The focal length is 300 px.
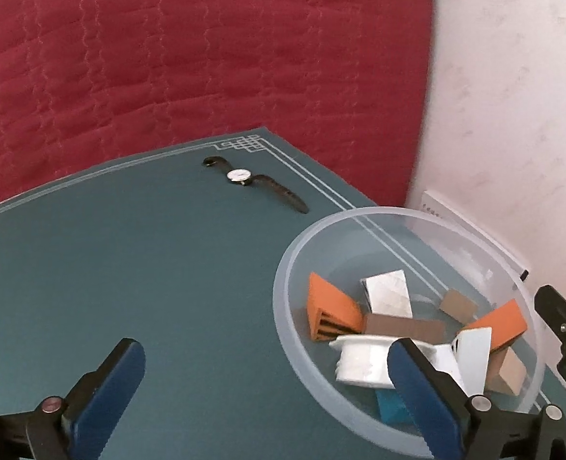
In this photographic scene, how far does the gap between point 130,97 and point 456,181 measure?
811 millimetres

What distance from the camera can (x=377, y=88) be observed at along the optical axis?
0.62 m

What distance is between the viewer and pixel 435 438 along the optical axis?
0.204ft

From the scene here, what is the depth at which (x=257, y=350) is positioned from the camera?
0.19 meters

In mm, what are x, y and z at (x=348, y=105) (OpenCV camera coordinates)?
(146, -279, 614)

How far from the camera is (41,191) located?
1.183ft

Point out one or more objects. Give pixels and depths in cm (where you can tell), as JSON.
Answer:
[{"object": "red quilted bed cover", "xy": [122, 35], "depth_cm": 34.6}, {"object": "wristwatch", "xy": [240, 175], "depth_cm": 37.4}, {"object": "teal mat", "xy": [97, 262], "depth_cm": 25.0}, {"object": "clear plastic bowl", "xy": [284, 296]}]

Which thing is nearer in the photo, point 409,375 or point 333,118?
point 409,375

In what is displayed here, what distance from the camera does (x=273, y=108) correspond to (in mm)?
541

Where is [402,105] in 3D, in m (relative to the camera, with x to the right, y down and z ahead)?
(0.312, -0.329, 0.689)

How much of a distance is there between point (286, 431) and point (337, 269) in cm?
14.4

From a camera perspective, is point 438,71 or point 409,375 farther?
point 438,71

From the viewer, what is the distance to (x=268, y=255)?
0.881 ft

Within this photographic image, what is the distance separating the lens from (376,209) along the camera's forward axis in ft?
0.92

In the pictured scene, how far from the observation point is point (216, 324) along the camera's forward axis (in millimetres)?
206

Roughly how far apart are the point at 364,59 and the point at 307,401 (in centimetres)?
65.4

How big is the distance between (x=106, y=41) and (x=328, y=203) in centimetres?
42.1

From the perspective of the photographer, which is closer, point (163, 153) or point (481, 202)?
point (163, 153)
